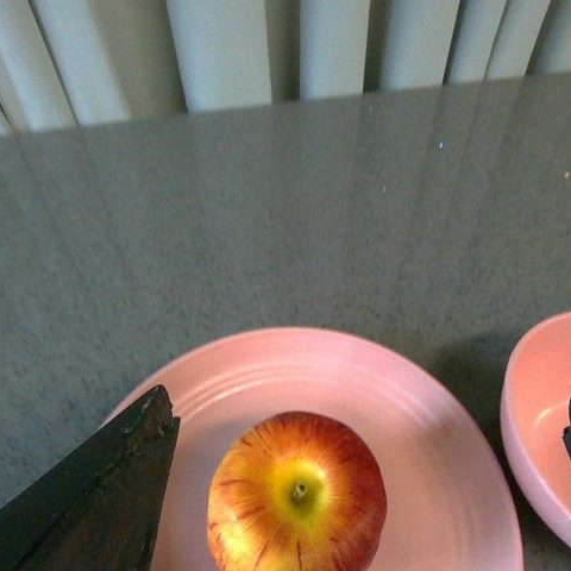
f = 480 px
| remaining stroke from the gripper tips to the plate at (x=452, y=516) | 2.4 inches |
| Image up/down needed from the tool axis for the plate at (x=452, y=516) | down |
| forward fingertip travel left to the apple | 1.3 inches |
